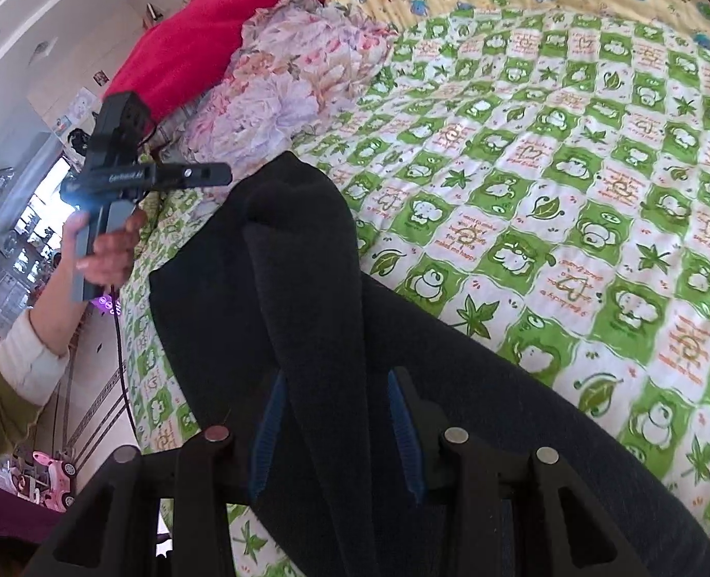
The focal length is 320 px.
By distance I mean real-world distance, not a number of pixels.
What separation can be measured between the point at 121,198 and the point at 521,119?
380 mm

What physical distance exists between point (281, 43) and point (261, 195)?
0.34 m

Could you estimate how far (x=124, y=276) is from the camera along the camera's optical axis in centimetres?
26.1

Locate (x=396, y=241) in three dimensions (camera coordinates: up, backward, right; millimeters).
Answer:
(34, -230, 31)

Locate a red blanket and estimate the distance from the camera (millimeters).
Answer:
(216, 37), 381 millimeters

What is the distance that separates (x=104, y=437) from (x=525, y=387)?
2.60 m

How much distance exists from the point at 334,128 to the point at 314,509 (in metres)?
0.42

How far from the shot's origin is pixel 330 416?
142mm

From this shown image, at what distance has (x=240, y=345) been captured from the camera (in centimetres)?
22.2

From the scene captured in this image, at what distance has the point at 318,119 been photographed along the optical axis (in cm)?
41.8

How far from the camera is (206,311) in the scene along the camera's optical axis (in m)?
0.26

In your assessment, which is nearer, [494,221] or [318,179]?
[494,221]

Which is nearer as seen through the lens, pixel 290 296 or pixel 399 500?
pixel 399 500

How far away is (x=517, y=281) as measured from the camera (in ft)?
0.55

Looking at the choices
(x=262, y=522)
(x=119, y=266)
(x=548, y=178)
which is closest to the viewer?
(x=262, y=522)

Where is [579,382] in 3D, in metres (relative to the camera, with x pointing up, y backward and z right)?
(-0.045, -0.120, 0.110)

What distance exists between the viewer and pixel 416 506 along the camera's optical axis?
11.5 cm

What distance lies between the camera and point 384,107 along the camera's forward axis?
1.167 ft
